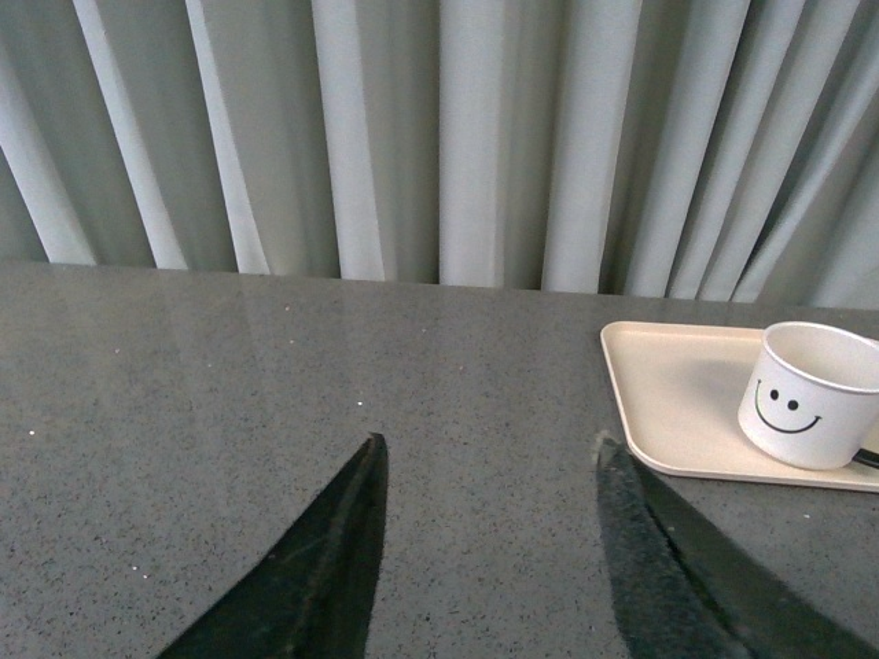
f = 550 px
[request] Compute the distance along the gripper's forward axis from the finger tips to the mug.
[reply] 0.236 m
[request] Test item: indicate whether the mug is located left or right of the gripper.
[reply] Right
